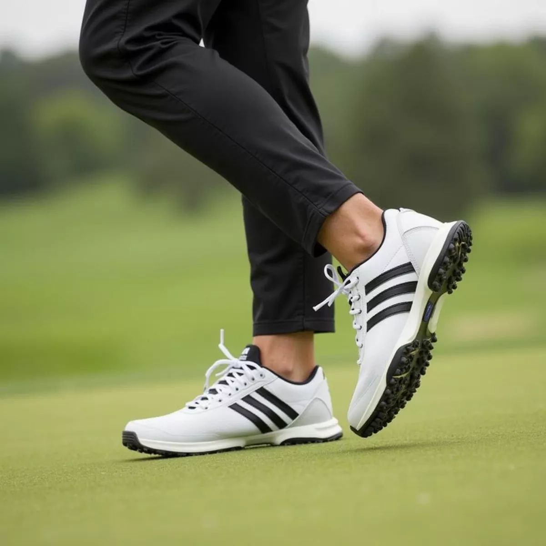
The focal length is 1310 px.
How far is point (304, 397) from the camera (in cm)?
183.5
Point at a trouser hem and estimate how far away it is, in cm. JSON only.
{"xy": [292, 326], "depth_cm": 182.3}
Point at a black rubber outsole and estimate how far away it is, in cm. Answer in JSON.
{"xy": [141, 448], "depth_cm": 172.9}
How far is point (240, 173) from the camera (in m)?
1.620
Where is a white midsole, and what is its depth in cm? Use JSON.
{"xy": [414, 313], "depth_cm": 158.6}
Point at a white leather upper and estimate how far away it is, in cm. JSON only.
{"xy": [233, 420], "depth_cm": 178.2}
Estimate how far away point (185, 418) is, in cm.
177.1
